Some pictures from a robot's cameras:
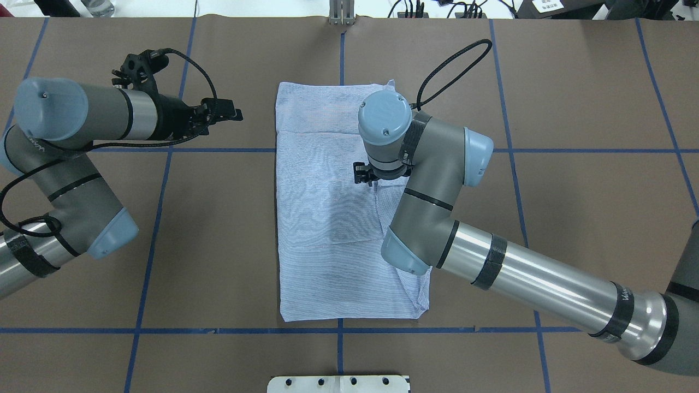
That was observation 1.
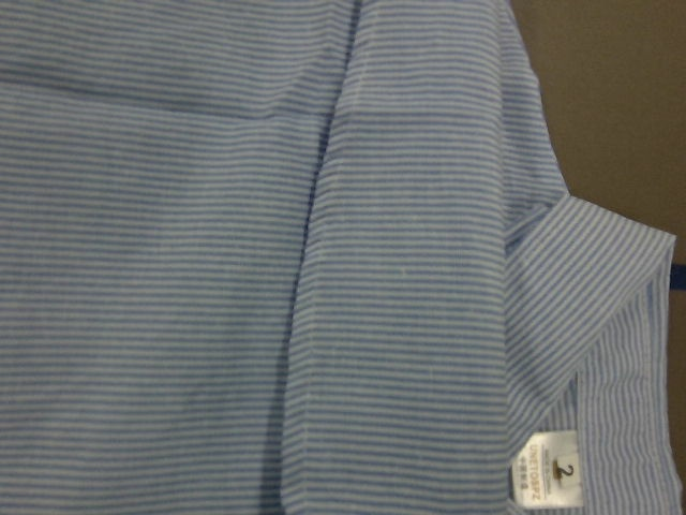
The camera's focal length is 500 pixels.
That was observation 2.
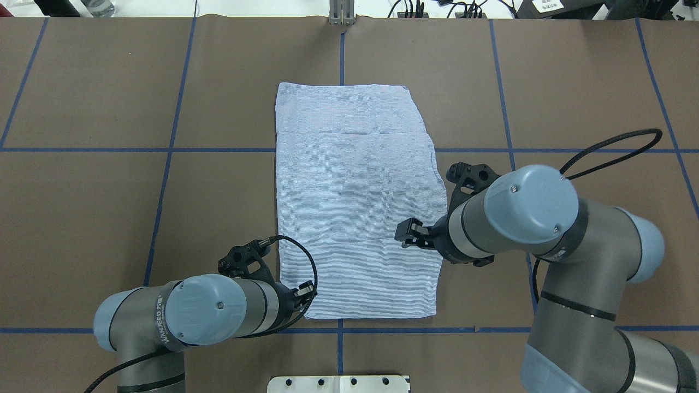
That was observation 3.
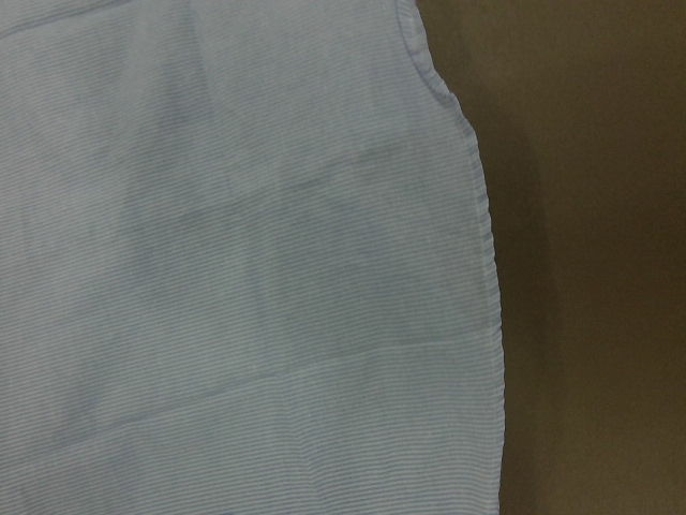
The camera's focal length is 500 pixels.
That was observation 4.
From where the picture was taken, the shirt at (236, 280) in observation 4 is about 0.292m away.
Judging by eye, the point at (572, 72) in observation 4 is 0.268m from the camera.
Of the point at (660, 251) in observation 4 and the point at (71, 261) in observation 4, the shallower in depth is the point at (660, 251) in observation 4.
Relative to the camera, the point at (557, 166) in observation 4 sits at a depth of 0.269m.
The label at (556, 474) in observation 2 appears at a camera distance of 0.166m.
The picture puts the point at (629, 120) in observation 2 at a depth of 0.185m.
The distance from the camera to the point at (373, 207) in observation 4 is 0.279m.
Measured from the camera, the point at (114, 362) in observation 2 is 0.146m away.
